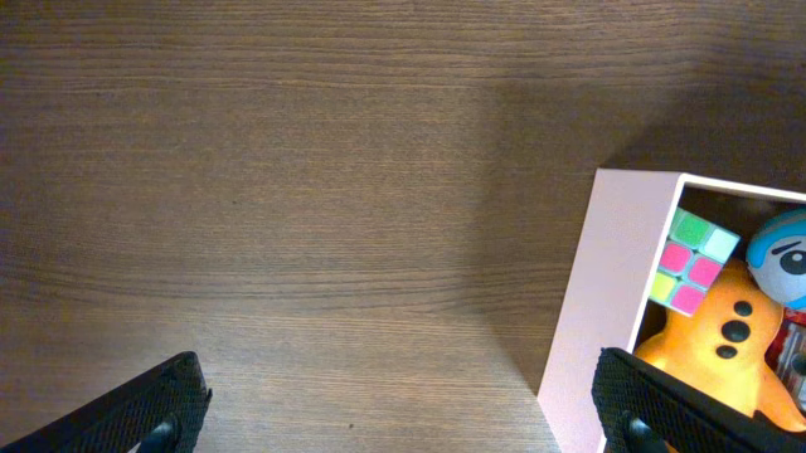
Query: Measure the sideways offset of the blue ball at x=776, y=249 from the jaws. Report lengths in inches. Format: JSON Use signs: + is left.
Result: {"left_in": -8.3}
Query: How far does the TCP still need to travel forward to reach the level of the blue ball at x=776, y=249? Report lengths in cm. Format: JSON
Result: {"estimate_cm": 13.0}
